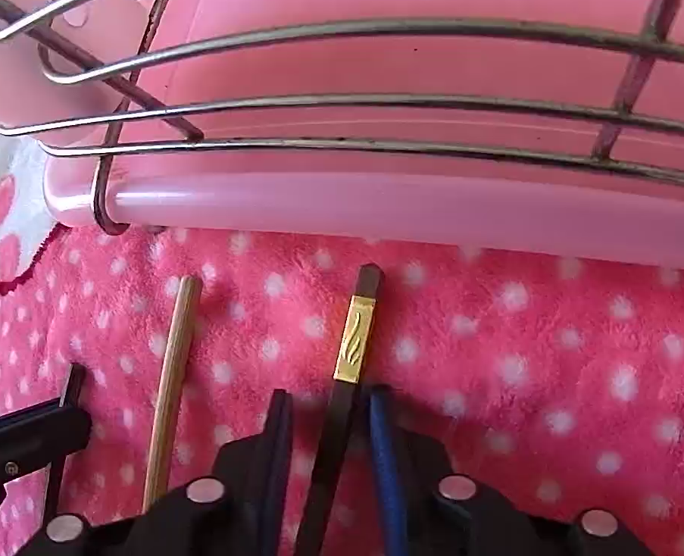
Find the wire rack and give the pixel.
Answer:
[335,36]

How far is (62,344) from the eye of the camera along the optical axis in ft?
0.535

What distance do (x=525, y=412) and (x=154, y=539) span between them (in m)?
0.090

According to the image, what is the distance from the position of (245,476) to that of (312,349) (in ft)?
0.163

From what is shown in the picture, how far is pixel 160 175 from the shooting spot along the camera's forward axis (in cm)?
11.9

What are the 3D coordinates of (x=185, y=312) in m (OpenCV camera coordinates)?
(-0.049, 0.011, 0.141)

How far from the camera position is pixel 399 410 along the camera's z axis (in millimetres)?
118

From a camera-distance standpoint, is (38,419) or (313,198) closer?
(313,198)

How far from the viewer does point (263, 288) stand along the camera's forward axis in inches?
5.45

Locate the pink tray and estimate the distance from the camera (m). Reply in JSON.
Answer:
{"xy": [450, 213], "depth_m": 0.096}

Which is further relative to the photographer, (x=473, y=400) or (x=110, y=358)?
(x=110, y=358)

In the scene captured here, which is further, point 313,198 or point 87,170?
point 87,170

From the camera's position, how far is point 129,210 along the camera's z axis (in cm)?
12.7

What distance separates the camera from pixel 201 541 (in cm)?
6.6

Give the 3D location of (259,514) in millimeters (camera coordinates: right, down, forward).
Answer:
(-14, 42, 73)

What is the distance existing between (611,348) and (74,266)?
0.190m

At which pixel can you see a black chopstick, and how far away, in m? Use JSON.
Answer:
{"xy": [335, 437], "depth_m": 0.118}

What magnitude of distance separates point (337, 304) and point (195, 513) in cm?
7.2

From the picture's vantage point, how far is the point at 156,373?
0.474 feet

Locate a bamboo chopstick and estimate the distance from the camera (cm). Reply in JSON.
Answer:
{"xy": [173, 370], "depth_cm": 13.7}

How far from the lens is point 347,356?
0.122 meters
